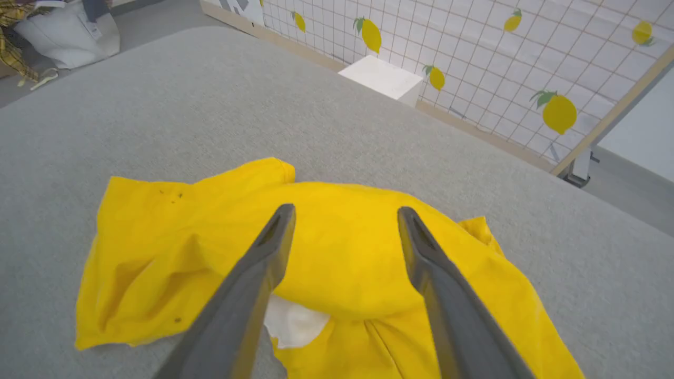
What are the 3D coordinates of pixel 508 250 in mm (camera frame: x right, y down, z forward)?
(154, 56, 232)

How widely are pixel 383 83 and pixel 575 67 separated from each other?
0.46 meters

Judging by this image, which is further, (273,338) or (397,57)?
(397,57)

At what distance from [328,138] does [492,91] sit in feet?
2.09

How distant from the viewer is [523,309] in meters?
0.17

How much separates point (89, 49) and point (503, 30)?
5.170ft

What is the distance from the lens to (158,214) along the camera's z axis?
8.70 inches

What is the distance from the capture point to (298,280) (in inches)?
6.48

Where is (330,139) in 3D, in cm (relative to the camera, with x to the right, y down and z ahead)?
(-0.8, -5.8, 30.7)

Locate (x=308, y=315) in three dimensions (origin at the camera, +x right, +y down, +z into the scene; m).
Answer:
(-0.019, 0.085, 0.172)

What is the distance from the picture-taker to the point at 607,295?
21.2 centimetres

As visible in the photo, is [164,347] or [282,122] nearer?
[164,347]

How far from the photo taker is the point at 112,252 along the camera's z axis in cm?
19.3

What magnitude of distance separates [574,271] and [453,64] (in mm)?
681

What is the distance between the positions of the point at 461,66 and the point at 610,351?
2.400 ft

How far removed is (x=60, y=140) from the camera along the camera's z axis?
304mm

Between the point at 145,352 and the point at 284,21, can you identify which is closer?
the point at 145,352

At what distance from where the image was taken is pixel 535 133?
2.322 ft

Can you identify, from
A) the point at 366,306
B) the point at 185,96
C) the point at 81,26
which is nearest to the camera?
the point at 366,306

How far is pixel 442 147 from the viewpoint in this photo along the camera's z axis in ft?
1.04

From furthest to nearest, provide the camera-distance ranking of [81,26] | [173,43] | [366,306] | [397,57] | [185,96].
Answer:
[81,26] > [397,57] > [173,43] > [185,96] > [366,306]

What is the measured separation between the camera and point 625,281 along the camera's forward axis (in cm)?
22.2

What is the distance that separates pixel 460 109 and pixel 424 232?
839 mm
